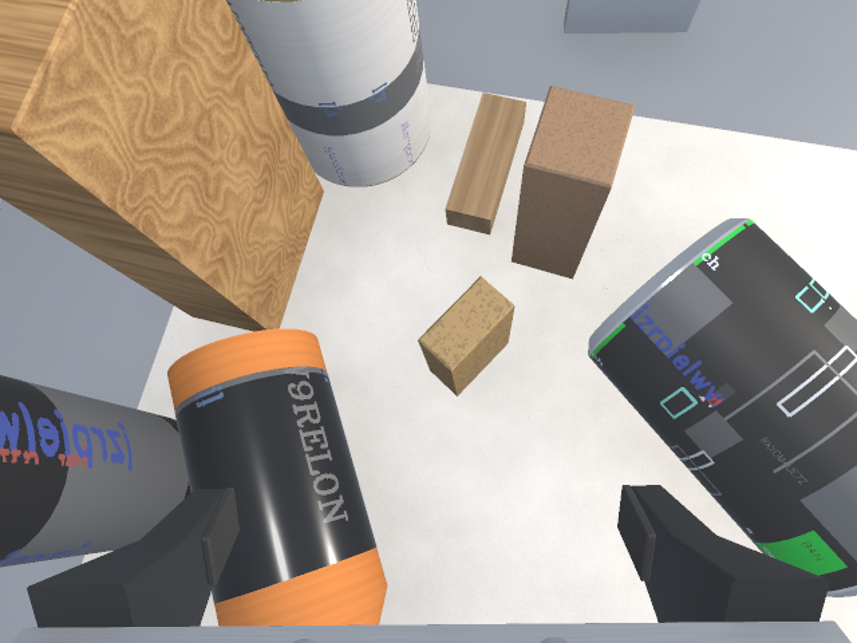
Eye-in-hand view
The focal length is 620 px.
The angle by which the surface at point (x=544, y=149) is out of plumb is 90 degrees.
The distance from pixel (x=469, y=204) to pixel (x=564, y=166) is 0.079 metres.
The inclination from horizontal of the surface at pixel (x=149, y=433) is 90 degrees.
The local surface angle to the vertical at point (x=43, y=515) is 0 degrees.
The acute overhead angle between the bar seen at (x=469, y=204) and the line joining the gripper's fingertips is 73 degrees.
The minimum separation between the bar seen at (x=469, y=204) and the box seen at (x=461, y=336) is 0.040 metres.
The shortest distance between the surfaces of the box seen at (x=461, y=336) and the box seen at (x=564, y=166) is 0.030 metres.
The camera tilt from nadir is 16 degrees.
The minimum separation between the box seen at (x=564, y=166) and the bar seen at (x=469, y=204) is 0.013 metres.
